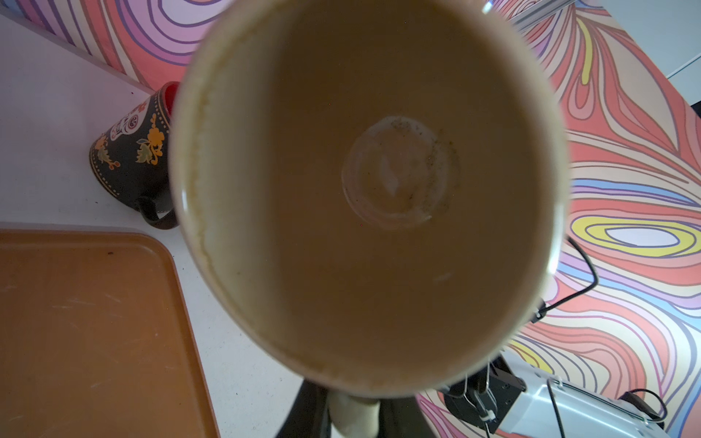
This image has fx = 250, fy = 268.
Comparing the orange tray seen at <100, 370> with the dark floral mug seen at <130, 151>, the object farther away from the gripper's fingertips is the dark floral mug.
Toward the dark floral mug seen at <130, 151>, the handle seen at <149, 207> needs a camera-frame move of 0 centimetres left, 5 centimetres up and 2 centimetres back.
